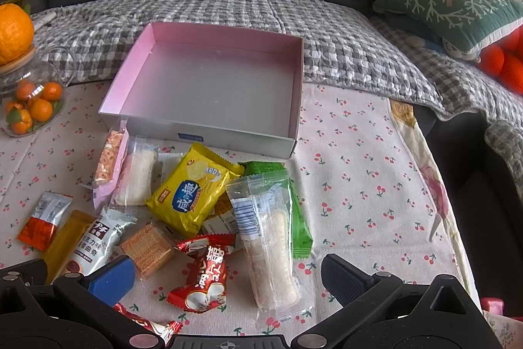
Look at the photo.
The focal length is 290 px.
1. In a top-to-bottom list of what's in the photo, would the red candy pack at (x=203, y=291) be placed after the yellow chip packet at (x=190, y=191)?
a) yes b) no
a
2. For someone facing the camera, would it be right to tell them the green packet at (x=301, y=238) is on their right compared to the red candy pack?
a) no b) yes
a
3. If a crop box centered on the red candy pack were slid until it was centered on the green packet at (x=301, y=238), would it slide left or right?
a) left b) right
b
